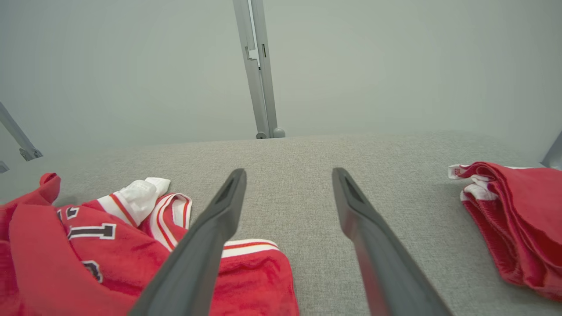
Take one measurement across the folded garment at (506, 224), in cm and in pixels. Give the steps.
True size ≈ 9.7 cm
Endpoints: (506, 166), (506, 281)
Size in the image = 281 - 166 = 115 px
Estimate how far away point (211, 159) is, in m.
0.373
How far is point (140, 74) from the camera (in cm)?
67.0
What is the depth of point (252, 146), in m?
0.407
